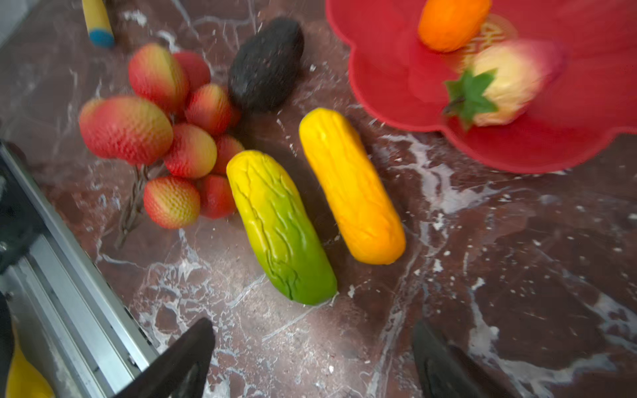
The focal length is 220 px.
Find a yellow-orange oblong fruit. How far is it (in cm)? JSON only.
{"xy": [361, 206], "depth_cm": 15.0}
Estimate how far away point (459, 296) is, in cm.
16.5
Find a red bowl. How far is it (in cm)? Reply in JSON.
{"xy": [576, 116], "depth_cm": 15.1}
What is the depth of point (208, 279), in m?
0.206
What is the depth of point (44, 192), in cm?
27.2
